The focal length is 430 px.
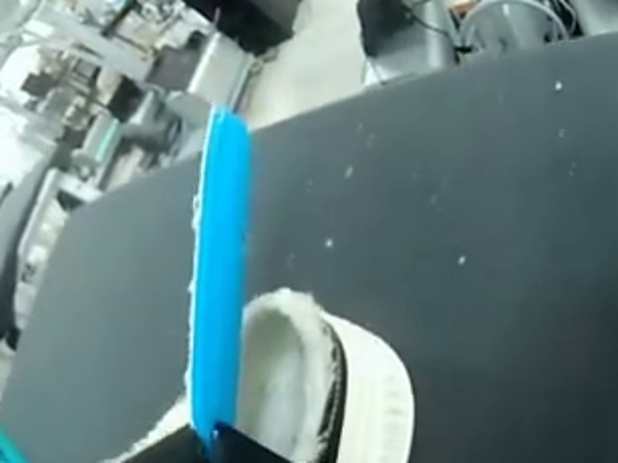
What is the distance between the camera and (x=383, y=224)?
0.208m

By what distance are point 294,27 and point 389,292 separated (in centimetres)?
213.8

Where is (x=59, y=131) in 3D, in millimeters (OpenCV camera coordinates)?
(-2122, -938, 3200)

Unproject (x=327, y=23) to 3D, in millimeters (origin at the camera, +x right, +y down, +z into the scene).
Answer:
(132, -979, 1850)

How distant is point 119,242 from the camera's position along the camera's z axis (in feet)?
1.347

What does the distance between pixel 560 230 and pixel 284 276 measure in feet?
0.478

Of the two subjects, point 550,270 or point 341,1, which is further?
point 341,1

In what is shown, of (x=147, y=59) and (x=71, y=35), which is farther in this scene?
(x=147, y=59)

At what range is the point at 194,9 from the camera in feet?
6.166

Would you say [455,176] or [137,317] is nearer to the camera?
[455,176]

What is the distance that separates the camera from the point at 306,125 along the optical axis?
28.7cm

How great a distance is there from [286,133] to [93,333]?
0.849ft

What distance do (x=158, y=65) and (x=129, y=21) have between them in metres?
0.560

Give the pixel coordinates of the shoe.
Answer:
[343,397]

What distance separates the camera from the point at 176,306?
0.941 ft

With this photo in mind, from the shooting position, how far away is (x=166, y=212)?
0.367m

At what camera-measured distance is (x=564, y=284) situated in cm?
14.0

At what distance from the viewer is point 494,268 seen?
16.1 centimetres
